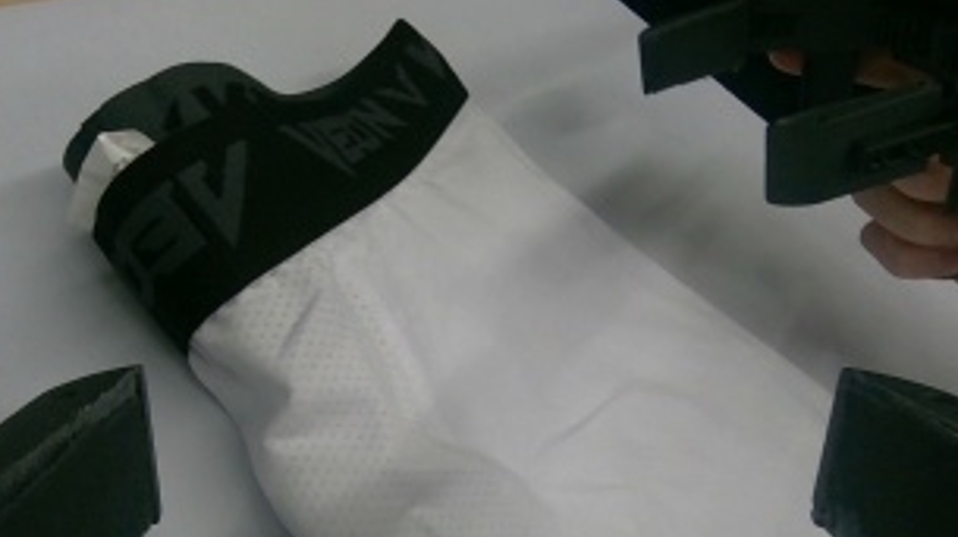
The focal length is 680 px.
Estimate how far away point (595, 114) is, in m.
0.329
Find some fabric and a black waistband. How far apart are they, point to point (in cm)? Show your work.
Fabric: at (532, 438), depth ≈ 19.9 cm
Black waistband: at (268, 164), depth ≈ 15.9 cm
Gap in the image plane ≈ 9.7 cm
Depth gap = 19.9 − 15.9 = 4.0 cm
Distance = √(gap in the image plane² + depth gap²) = √(9.7² + 4.0²) = 10.5 cm
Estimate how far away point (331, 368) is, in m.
0.149
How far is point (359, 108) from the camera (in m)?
0.221
